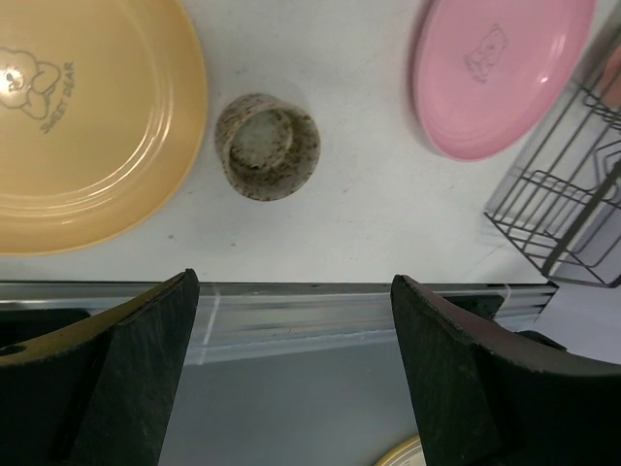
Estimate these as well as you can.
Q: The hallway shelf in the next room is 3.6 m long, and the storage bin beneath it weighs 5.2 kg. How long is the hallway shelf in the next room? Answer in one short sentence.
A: The hallway shelf is 3.6 m long.
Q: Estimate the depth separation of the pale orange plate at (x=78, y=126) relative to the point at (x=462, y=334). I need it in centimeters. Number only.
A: 14.5
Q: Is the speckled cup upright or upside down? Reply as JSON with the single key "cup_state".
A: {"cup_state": "upright"}
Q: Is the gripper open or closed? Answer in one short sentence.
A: The gripper is open.
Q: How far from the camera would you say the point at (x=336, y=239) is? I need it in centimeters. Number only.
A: 39.3
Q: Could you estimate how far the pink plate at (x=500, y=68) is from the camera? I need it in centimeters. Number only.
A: 36.6
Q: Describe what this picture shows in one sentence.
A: A speckled cup sits on a white surface between a yellow-orange plate and a pink plate, with a wire rack on the right and two black gripper fingers in the foreground.
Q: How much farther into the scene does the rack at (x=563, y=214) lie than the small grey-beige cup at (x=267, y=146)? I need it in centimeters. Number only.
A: 28.9
